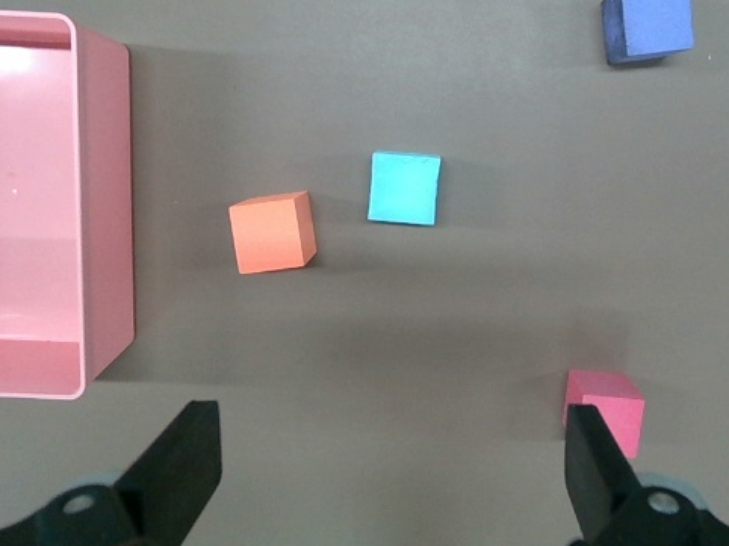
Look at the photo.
the orange cube grasp width (mm) ... 73
sensor-to-orange cube distance (mm) ... 518
depth at the pink bin (mm) ... 526
